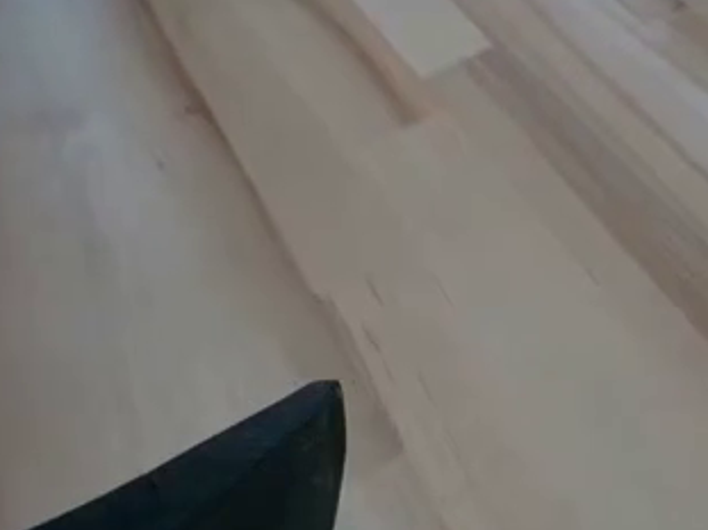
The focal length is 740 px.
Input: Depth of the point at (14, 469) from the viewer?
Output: About 11.1 in.
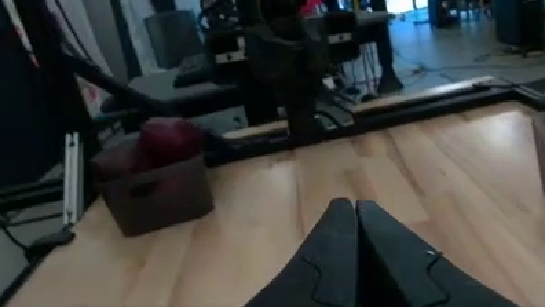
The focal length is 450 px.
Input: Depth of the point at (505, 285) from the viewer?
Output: About 13.6 in.
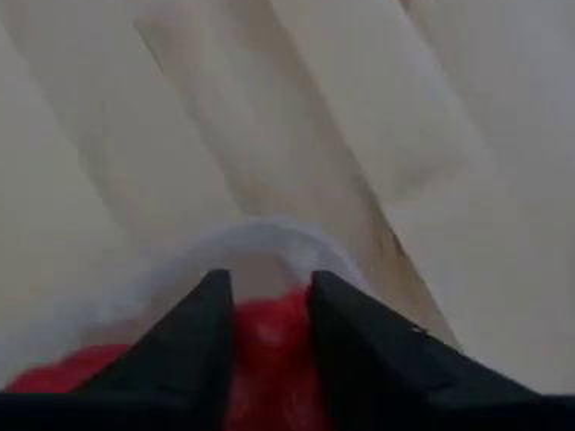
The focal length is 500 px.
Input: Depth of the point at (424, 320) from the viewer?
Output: About 7.6 in.
